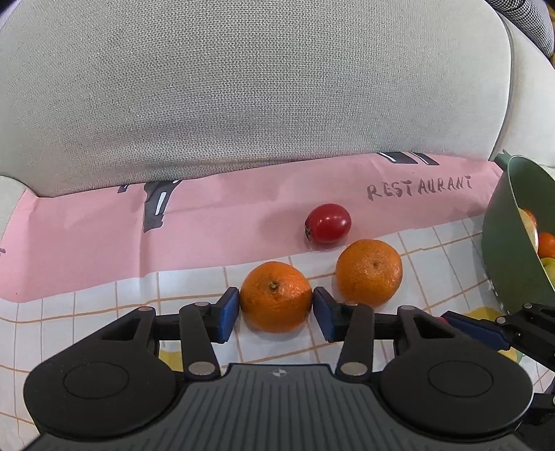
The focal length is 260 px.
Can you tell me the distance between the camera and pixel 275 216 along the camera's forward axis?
8.16 inches

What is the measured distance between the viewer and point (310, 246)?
7.78 inches

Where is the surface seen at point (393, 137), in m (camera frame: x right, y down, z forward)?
(0.138, -0.115, 0.281)

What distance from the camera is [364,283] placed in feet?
0.504

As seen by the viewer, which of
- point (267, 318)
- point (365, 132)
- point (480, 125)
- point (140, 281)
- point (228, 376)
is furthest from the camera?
point (480, 125)

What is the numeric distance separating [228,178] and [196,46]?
13.3cm

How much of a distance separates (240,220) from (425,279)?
0.159 meters

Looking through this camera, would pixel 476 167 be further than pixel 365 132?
Yes

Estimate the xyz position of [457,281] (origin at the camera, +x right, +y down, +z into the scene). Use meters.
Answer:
(0.159, 0.045, 0.189)

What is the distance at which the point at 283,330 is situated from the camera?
0.467 ft

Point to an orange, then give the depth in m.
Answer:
(276,297), 0.137 m

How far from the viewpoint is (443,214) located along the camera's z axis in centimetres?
23.0

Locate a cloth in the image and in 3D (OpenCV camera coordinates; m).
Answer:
[86, 226], at (-0.181, -0.005, 0.193)

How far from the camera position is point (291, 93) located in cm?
22.5

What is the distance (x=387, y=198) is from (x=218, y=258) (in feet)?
0.541

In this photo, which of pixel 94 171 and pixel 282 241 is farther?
pixel 94 171

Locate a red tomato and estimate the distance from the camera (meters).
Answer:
(328, 223), 0.187 meters

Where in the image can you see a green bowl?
(506, 243)

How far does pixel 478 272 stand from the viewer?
19.6 cm

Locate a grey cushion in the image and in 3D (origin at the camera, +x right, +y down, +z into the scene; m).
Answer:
(242, 87), at (-0.035, -0.134, 0.212)

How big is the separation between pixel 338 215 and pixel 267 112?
12.6cm

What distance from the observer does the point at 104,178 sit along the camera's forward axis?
0.764 ft
